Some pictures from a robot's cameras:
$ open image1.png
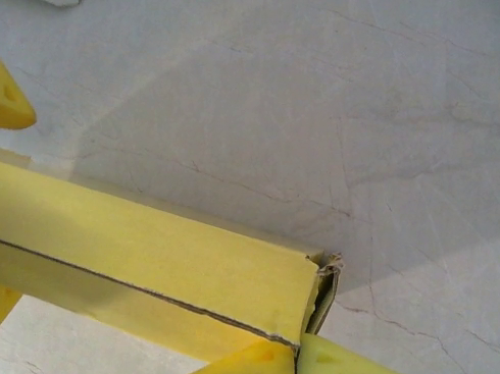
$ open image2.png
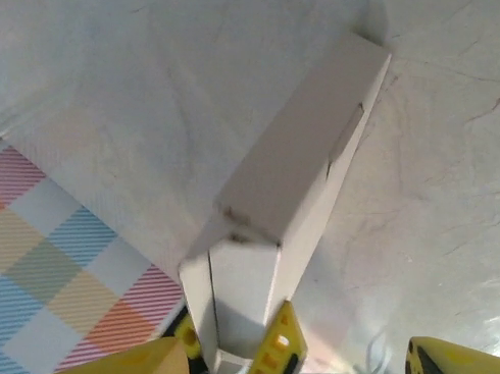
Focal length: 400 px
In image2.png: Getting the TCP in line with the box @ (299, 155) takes 0.2 cm right and 2.0 cm up.
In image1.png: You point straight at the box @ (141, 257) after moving 3.9 cm left and 1.7 cm up.
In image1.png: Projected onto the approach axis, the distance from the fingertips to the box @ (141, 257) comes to 1.6 cm.
